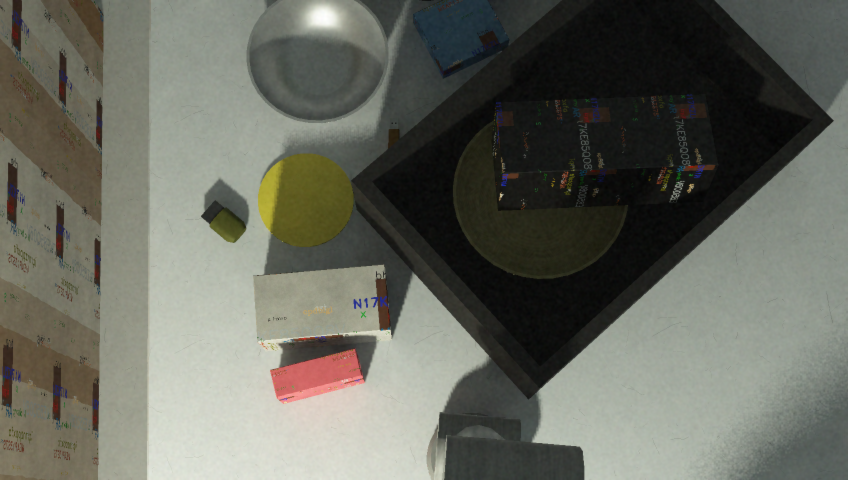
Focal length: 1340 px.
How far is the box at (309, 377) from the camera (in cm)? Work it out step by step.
Physical size ≈ 8.3 cm
Endpoints: (274, 387), (360, 365)
Size in the image = √((360 − 274)² + (387 − 365)²) = 89 px
Depth = focal length × physical size / size in the image = 1340 × 8.3 / 89 = 125.0 cm
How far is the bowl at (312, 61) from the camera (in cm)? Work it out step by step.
Physical size ≈ 14.3 cm
Endpoints: (247, 61), (388, 61)
Size in the image = 388 − 247 = 141 px
Depth = focal length × physical size / size in the image = 1340 × 14.3 / 141 = 135.9 cm
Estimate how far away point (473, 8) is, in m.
1.387
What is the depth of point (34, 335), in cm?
173.5
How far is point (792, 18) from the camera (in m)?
1.415
